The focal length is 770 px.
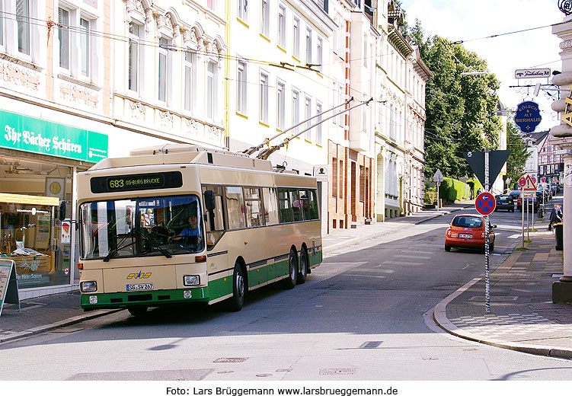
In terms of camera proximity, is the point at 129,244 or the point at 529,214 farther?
the point at 529,214

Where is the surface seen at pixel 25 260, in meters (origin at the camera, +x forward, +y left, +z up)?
(17.41, 5.86, -1.35)

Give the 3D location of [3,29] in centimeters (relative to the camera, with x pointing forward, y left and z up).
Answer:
(1652, 604, 367)

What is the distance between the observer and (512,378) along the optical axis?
851 cm

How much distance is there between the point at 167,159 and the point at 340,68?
111 ft

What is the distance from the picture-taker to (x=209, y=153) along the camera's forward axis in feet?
48.8

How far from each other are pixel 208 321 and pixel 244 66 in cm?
1833

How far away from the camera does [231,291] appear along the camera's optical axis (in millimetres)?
15156

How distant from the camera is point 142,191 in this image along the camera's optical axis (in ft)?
45.3

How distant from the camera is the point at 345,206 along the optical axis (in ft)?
158

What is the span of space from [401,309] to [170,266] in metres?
4.96

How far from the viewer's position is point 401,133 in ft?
214

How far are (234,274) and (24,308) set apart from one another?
4503mm

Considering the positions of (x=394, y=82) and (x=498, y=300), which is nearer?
(x=498, y=300)

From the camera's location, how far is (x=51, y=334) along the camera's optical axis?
1338cm

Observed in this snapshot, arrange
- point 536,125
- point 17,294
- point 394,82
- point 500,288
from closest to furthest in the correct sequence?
point 17,294 → point 500,288 → point 536,125 → point 394,82

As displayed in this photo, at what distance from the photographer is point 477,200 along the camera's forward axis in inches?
578

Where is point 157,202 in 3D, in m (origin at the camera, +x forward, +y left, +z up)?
(13.84, 2.30, -0.02)

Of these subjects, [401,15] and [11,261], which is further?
[401,15]

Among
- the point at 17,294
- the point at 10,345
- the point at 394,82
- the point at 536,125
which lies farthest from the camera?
the point at 394,82

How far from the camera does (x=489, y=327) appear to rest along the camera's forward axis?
41.9ft

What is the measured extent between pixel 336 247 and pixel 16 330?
22.3 m

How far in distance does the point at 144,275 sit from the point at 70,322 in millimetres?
2038
